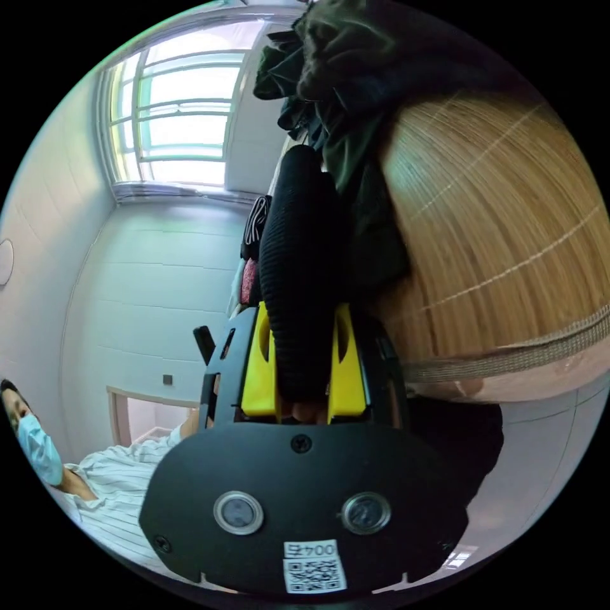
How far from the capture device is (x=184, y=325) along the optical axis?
214.8 centimetres

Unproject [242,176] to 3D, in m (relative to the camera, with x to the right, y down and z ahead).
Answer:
(-1.109, -2.296, 2.401)

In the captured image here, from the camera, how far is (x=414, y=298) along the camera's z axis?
0.13 m

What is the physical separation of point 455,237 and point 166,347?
281.5cm

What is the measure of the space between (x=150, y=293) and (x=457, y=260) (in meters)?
3.15

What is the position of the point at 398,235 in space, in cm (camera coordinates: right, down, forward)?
(9.1, -7.6, 15.5)

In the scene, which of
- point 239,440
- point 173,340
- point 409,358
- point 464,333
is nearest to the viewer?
point 239,440

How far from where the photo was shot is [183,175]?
2239mm

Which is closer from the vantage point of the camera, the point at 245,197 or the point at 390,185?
the point at 390,185

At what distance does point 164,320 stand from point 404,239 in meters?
2.86

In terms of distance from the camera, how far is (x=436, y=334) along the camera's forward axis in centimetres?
11.2

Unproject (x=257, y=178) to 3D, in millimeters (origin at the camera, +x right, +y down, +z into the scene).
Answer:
(-847, -2245, 2465)

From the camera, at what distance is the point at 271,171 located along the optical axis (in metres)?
2.34

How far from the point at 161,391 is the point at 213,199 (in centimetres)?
330.3

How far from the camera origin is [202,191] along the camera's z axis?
2479mm

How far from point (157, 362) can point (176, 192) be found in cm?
295.4

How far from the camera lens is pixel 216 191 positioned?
2.58m

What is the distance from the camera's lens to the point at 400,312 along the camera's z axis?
0.15 metres

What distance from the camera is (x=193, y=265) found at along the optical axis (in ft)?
7.94

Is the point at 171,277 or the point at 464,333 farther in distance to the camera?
the point at 171,277

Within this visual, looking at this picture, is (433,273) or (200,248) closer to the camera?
(433,273)

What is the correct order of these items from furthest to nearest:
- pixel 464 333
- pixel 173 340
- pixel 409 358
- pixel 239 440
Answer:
pixel 173 340 > pixel 409 358 > pixel 464 333 > pixel 239 440

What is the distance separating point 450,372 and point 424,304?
0.06m
